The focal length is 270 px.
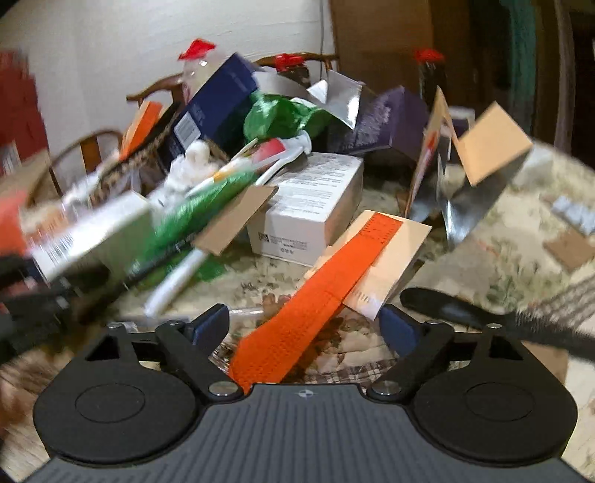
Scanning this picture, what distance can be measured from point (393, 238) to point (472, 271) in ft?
0.236

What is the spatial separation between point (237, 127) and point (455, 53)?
2.612 feet

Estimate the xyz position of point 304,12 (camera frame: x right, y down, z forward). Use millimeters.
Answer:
(-17, -1217, 1126)

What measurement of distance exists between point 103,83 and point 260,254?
1.605 meters

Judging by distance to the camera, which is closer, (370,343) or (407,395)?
(407,395)

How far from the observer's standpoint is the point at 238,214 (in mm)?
190

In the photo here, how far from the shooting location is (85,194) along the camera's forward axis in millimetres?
312

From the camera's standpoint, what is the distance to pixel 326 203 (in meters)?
0.194

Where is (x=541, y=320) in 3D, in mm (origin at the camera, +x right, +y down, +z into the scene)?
(154, 53, 130)

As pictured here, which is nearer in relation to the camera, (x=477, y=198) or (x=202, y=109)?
(x=477, y=198)

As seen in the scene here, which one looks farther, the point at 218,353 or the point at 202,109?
the point at 202,109

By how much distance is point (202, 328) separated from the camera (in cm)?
10.1

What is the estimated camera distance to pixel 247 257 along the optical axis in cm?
22.2

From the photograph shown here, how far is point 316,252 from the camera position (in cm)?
20.0

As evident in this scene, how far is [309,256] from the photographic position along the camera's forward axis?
204 mm

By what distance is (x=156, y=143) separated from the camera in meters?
0.283

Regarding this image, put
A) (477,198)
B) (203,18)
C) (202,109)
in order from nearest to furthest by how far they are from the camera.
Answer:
(477,198) < (202,109) < (203,18)

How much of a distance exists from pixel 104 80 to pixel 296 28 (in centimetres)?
108.5

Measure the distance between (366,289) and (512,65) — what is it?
1.216 m

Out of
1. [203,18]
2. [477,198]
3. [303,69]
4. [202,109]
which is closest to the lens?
[477,198]

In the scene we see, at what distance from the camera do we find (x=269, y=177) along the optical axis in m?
0.216

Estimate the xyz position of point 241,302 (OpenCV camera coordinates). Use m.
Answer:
(-0.045, 0.043, 0.184)

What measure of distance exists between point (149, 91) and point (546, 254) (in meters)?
1.243
